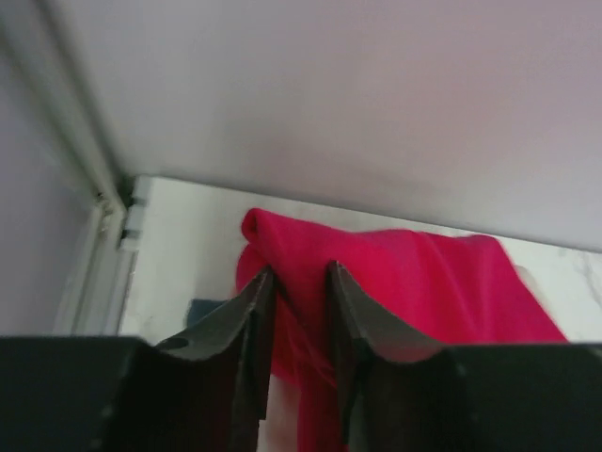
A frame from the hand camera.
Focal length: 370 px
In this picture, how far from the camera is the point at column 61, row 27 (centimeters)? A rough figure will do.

The point at column 61, row 27 sits about 18 cm away.

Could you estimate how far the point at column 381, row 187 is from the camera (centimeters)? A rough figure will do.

Looks like 32 cm.

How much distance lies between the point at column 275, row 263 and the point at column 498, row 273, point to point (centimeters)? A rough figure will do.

Around 18 cm.

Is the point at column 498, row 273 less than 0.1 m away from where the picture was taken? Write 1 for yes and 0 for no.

0

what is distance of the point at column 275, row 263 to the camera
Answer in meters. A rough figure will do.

Estimated at 0.14 m.

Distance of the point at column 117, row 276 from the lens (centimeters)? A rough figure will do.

Around 31 cm.

